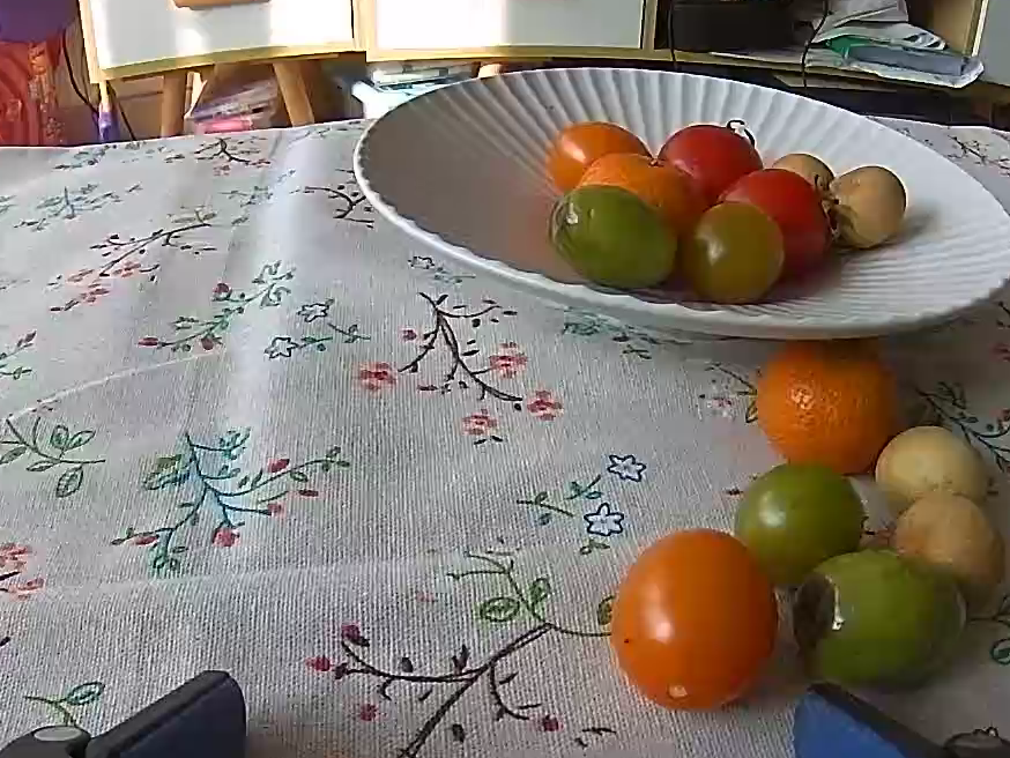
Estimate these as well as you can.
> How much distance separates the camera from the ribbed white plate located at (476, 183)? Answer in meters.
Somewhere near 0.272 meters.
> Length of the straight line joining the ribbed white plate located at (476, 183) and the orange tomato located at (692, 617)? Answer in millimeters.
Around 182 millimeters, point to point.
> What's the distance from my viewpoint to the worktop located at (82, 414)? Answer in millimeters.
Around 213 millimeters.
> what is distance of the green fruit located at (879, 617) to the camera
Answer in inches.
5.8 inches or so.
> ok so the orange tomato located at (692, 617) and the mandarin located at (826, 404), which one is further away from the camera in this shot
The mandarin, it's more distant.
